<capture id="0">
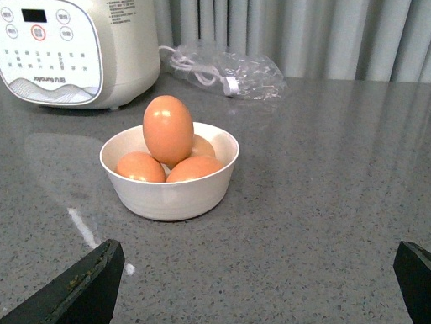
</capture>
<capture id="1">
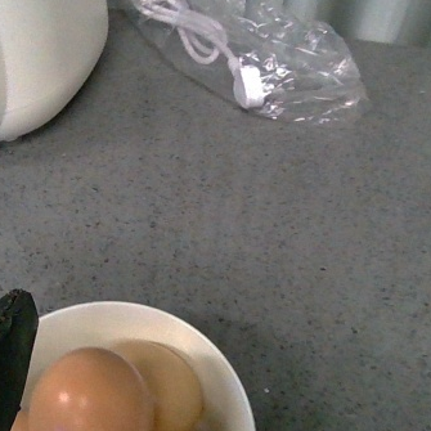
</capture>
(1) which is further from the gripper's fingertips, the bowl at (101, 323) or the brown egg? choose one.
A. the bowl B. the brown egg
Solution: A. the bowl
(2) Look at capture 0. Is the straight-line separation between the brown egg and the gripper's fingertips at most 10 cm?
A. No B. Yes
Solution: A. No
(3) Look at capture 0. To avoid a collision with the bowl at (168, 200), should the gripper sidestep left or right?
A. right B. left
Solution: A. right
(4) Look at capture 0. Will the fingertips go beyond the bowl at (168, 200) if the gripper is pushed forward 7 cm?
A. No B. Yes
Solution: A. No
